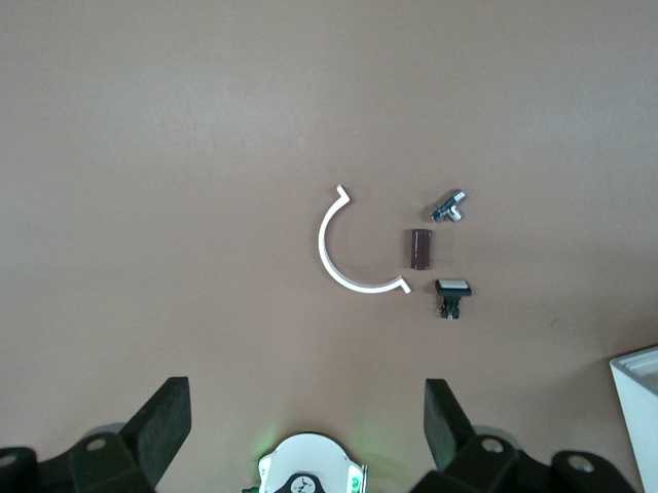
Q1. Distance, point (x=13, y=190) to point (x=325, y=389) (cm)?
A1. Somewhere around 62.6 cm.

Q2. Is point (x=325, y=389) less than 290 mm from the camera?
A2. no

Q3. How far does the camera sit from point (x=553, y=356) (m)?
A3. Somewhere near 0.654 m.

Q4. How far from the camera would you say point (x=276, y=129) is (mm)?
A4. The depth is 612 mm.

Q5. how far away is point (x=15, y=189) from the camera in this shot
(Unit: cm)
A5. That's 66.2 cm.

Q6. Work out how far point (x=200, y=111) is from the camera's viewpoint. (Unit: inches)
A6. Somewhere near 24.2 in.

